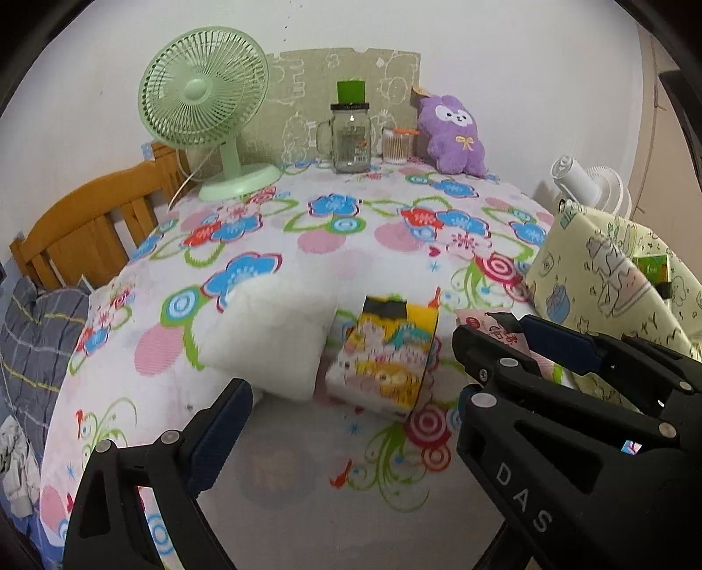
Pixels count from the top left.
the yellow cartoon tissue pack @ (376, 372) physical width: 2.0 in
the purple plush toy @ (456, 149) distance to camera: 17.9 in
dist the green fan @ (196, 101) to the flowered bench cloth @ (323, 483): 18.4 in
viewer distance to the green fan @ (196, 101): 10.1 in
